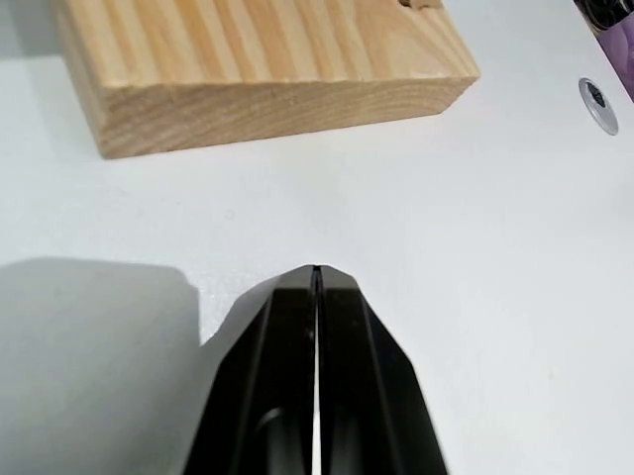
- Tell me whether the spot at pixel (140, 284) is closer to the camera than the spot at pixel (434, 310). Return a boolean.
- True
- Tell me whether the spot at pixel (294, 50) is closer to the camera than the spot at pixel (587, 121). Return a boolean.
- True
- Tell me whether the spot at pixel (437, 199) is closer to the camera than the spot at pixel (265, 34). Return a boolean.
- False
